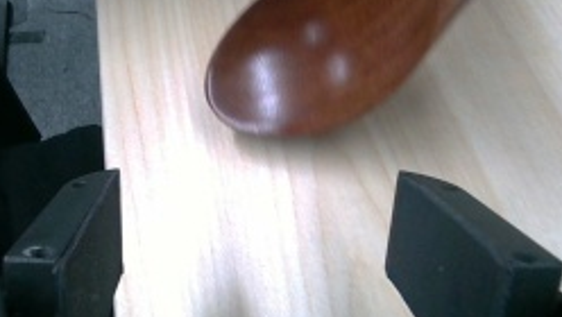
Along the viewing direction, how far away is the point at x=452, y=107?
(1) 80 millimeters
(2) 149 millimeters
-> 2
Please compute the straight-line distance between the point at x=531, y=189 and the point at x=375, y=302.
(1) 25 millimeters
(2) 97 millimeters
(3) 49 millimeters
-> 3
Out of the point at x=118, y=50 and the point at x=443, y=311, which is closer in?
(1) the point at x=118, y=50
(2) the point at x=443, y=311
-> 2
Is the point at x=46, y=170 nearer than 500 millimeters to the camera or not?
(1) No
(2) Yes
-> 2
Can you tell how far the point at x=148, y=123 is from the camera?
(1) 315 millimeters
(2) 44 millimeters
(3) 164 millimeters
(4) 85 millimeters
-> 3
